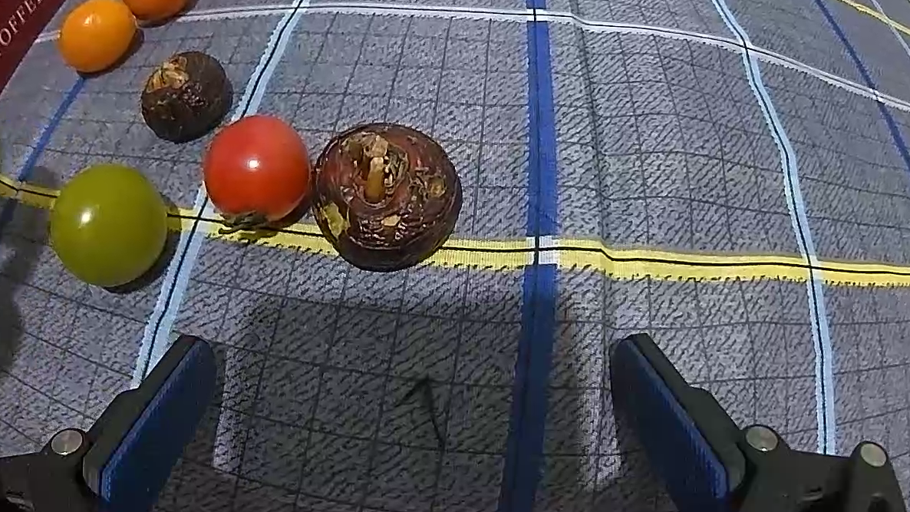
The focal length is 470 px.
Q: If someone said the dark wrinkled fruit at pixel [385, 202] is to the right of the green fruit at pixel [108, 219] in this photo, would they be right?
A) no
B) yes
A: B)
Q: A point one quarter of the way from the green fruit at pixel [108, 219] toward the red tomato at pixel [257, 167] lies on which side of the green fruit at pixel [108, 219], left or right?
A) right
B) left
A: A)
